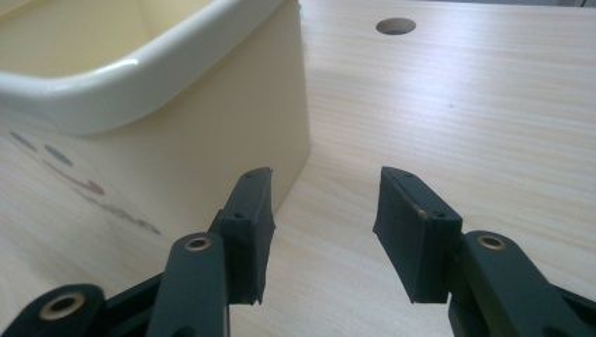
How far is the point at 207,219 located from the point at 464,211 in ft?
0.545

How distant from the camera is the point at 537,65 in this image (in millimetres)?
298

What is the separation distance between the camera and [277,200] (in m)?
0.224

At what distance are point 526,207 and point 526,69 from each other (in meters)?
0.172

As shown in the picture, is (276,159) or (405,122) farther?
(405,122)

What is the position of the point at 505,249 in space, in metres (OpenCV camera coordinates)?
(0.045, 0.017, 0.065)

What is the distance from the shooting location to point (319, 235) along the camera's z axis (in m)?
0.209

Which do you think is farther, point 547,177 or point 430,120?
point 430,120

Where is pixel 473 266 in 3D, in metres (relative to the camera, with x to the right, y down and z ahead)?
(0.036, 0.020, 0.063)

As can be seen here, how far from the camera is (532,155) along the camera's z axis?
22.7cm

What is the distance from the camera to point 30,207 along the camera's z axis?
0.269 m

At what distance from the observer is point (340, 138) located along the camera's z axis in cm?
26.8

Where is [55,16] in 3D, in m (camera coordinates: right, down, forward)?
(-0.159, -0.100, 0.199)

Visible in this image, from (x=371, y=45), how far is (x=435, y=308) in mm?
302

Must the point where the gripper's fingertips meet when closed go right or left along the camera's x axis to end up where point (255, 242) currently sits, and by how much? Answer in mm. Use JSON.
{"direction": "left", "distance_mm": 19}

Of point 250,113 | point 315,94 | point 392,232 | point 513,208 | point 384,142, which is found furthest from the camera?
point 315,94

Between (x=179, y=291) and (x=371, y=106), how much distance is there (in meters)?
0.267

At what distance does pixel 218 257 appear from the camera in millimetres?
63

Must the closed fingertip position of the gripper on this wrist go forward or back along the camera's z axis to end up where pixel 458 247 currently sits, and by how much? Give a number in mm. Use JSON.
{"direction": "back", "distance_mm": 41}

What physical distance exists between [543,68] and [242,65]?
30.6 cm

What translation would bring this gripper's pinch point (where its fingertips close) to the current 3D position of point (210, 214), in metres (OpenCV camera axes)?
(-0.055, 0.018, 0.050)

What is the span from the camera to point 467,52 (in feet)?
1.086

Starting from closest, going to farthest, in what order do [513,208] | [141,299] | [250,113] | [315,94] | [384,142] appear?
[141,299], [250,113], [513,208], [384,142], [315,94]

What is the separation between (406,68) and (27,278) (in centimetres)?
38.1

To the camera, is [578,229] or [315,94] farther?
[315,94]

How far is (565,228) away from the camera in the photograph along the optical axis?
18.7 centimetres

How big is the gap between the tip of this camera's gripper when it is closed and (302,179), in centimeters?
13.1
